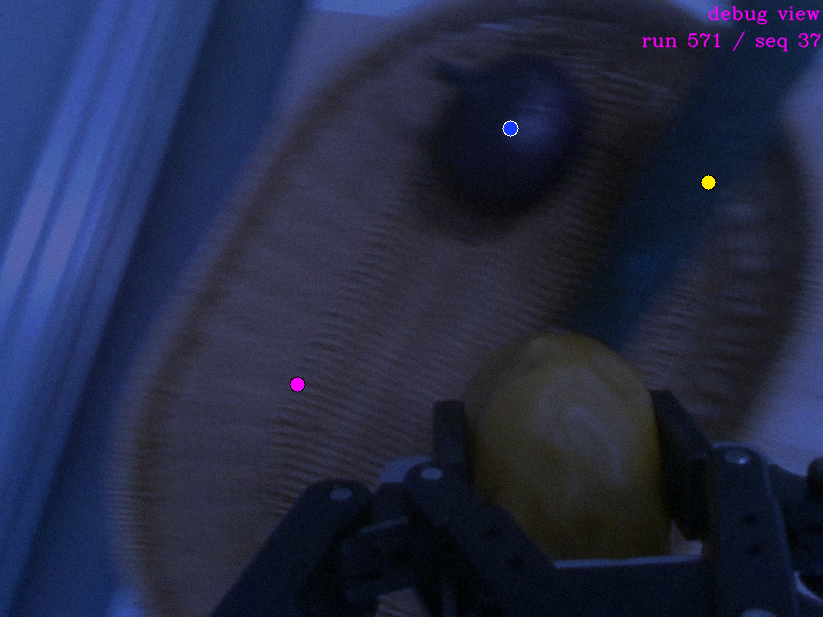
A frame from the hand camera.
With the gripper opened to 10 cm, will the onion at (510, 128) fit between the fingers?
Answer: yes
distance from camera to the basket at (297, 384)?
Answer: Looking through the camera, the basket at (297, 384) is about 41.6 cm away.
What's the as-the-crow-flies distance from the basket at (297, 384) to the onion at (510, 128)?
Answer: Measured in 3D, the distance from the basket at (297, 384) to the onion at (510, 128) is 17.4 cm.
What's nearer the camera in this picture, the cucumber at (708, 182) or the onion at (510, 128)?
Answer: Measured from the camera, the closer of the cucumber at (708, 182) and the onion at (510, 128) is the cucumber.
